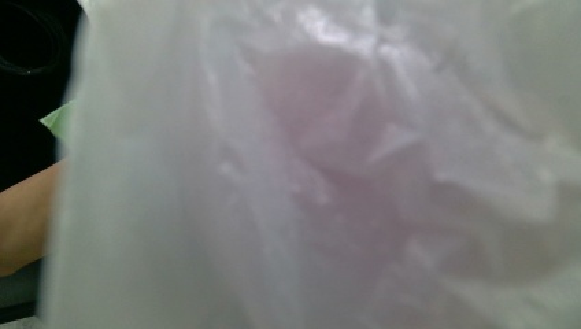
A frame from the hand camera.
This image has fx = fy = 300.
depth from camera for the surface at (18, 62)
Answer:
0.965 m.
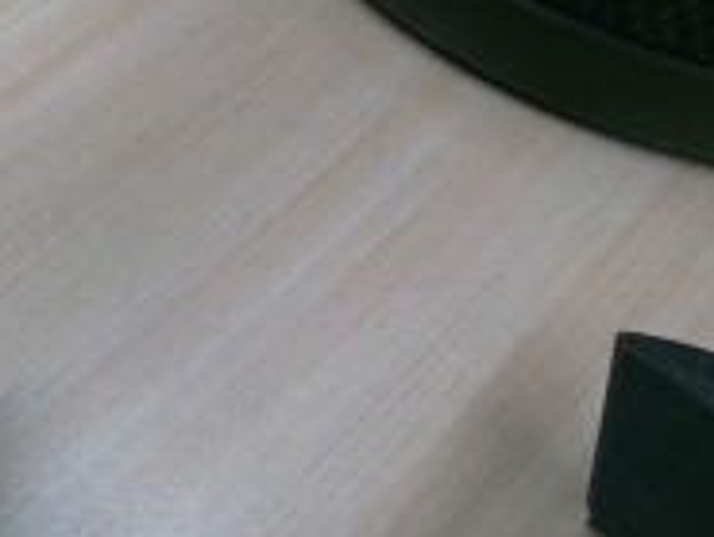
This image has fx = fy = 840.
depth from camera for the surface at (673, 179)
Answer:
0.165 m.
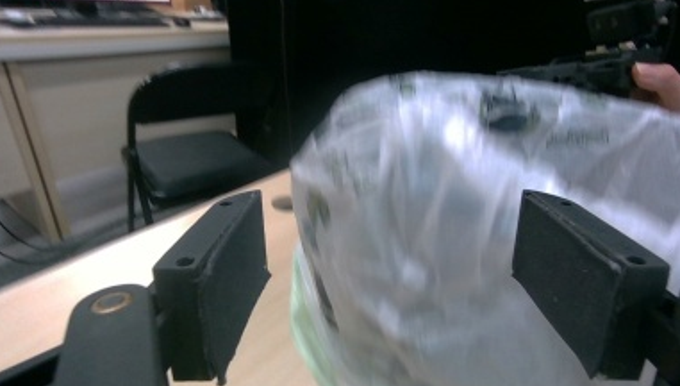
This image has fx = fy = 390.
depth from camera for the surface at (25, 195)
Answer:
1.444 m.
